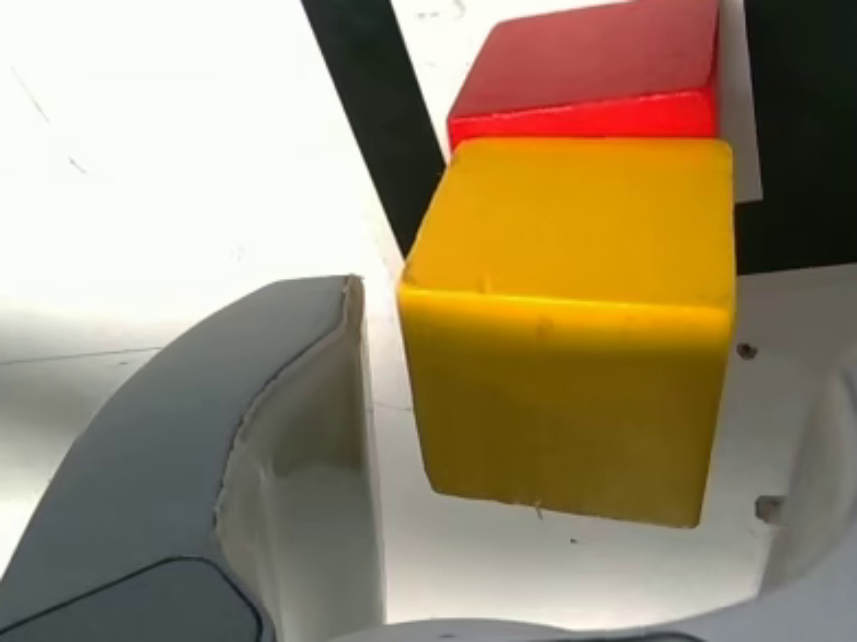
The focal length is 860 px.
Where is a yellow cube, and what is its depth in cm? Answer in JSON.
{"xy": [567, 287], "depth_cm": 10.2}
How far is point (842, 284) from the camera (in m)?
0.175
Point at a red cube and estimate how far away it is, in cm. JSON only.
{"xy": [626, 68], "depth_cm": 12.9}
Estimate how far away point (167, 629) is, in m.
0.069
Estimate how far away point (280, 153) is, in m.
0.197
